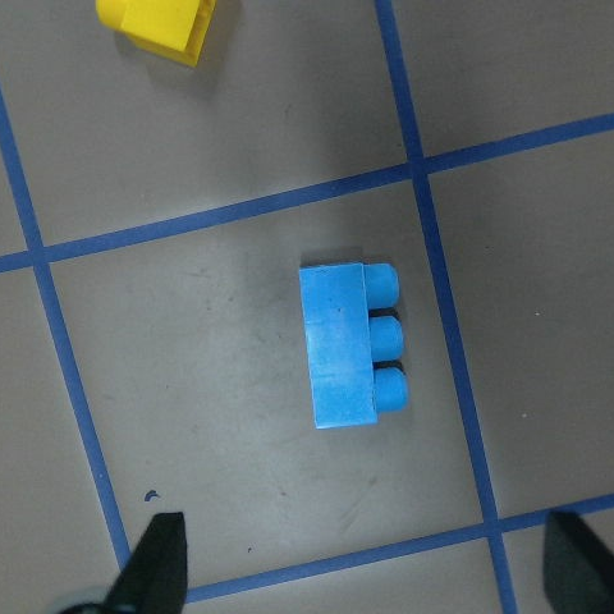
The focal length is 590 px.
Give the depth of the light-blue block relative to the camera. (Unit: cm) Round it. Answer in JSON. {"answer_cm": 34}
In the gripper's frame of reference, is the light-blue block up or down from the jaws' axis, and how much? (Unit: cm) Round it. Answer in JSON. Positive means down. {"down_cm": -2}
